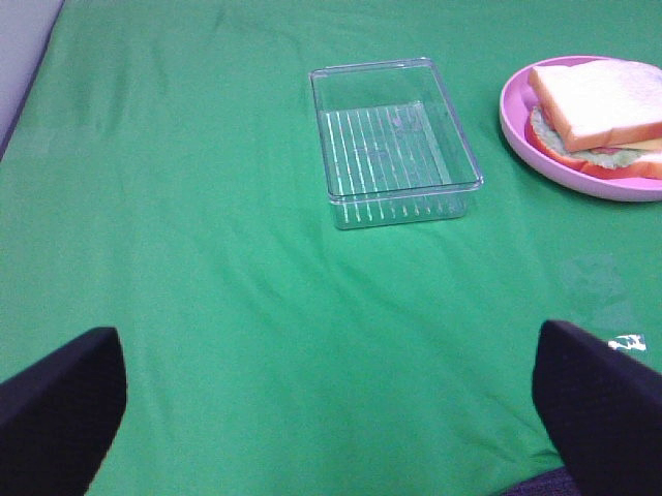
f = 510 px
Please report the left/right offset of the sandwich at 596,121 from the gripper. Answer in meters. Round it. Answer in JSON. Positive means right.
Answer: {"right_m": 0.25}
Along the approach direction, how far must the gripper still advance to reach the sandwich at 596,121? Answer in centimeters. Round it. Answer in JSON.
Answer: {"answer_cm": 37}
